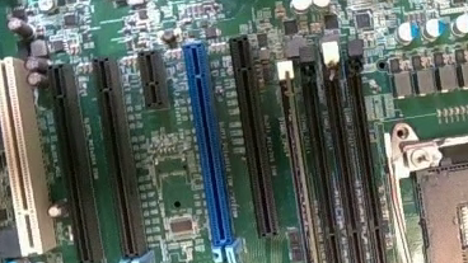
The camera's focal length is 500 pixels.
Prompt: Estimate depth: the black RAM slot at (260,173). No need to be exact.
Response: Looks like 223 mm.

